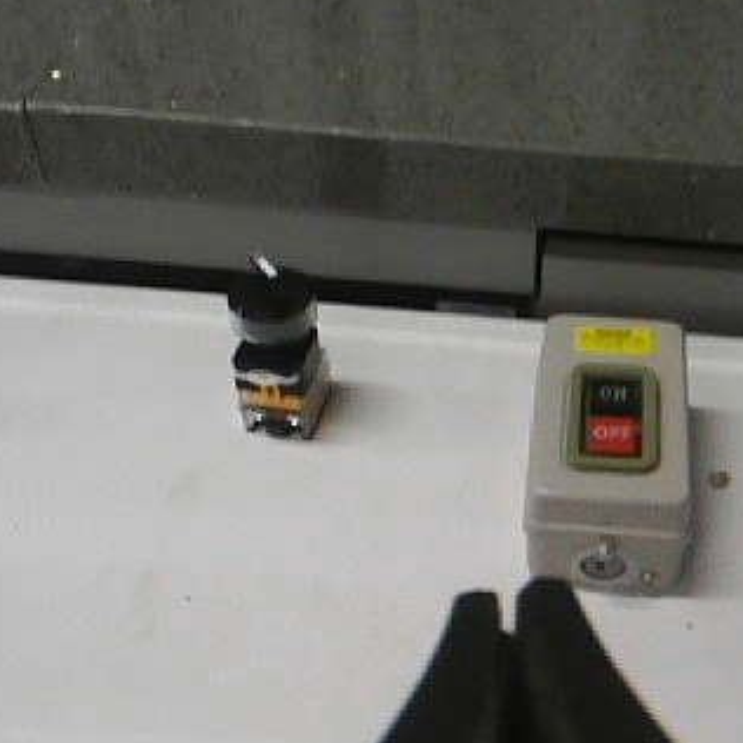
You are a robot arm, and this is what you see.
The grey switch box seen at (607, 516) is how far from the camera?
39.8 centimeters
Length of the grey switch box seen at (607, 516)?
10.7 centimeters
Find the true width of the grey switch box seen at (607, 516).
5.6 centimeters
